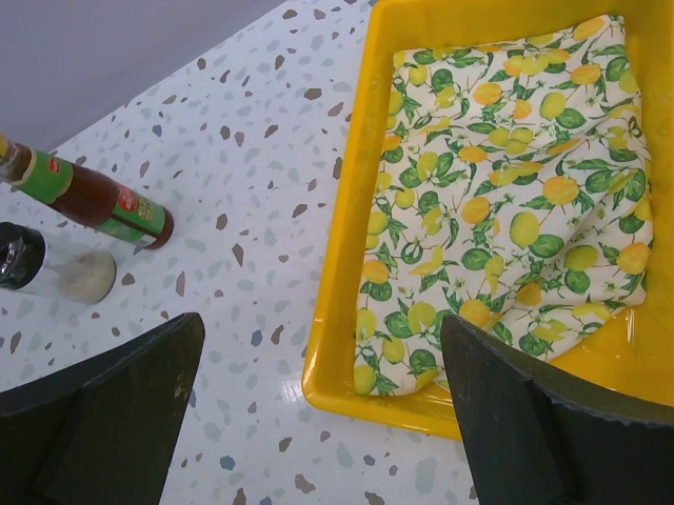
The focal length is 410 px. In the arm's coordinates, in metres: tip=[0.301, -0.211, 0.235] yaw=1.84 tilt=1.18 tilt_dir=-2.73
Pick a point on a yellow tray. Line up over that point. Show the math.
Yellow tray: at (628, 357)
Spot straight below the gripper: (406, 358)
Gap right in the picture: about 0.157 m
Gap up in the picture: about -0.001 m
Picture right, in the arm's axes = (cos(yaw), sin(yaw)) = (cos(1.84), sin(1.84)) = (-0.266, 0.964)
Picture up, in the arm's axes = (-sin(yaw), cos(yaw)) = (-0.964, -0.266)
Move = gap right * picture right + gap up * picture up = 0.157 * (-0.266, 0.964) + (-0.001) * (-0.964, -0.266) = (-0.041, 0.152) m
Goal = tip + move = (0.301, -0.211) + (-0.041, 0.152) = (0.260, -0.059) m
Length of the move = sqrt((-0.041)^2 + 0.152^2) = 0.157 m
Already lined up (within 0.02 m)? 0.157 >= 0.02, so no
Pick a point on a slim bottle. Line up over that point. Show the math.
Slim bottle: at (85, 195)
Spot straight below the gripper: (406, 358)
Gap right in the picture: about -0.265 m
Gap up in the picture: about 0.142 m
Picture right, in the arm's axes = (cos(yaw), sin(yaw)) = (cos(1.84), sin(1.84)) = (-0.266, 0.964)
Picture up, in the arm's axes = (-sin(yaw), cos(yaw)) = (-0.964, -0.266)
Move = gap right * picture right + gap up * picture up = -0.265 * (-0.266, 0.964) + 0.142 * (-0.964, -0.266) = (-0.066, -0.293) m
Goal = tip + move = (0.301, -0.211) + (-0.066, -0.293) = (0.235, -0.504) m
Length of the move = sqrt((-0.066)^2 + (-0.293)^2) = 0.300 m
Already lined up (within 0.02 m)? 0.300 >= 0.02, so no
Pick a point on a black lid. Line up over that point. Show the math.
Black lid: at (22, 244)
Spot straight below the gripper: (406, 358)
Gap right in the picture: about -0.336 m
Gap up in the picture: about 0.104 m
Picture right, in the arm's axes = (cos(yaw), sin(yaw)) = (cos(1.84), sin(1.84)) = (-0.266, 0.964)
Picture up, in the arm's axes = (-sin(yaw), cos(yaw)) = (-0.964, -0.266)
Move = gap right * picture right + gap up * picture up = -0.336 * (-0.266, 0.964) + 0.104 * (-0.964, -0.266) = (-0.011, -0.352) m
Goal = tip + move = (0.301, -0.211) + (-0.011, -0.352) = (0.290, -0.563) m
Length of the move = sqrt((-0.011)^2 + (-0.352)^2) = 0.352 m
Already lined up (within 0.02 m)? 0.352 >= 0.02, so no
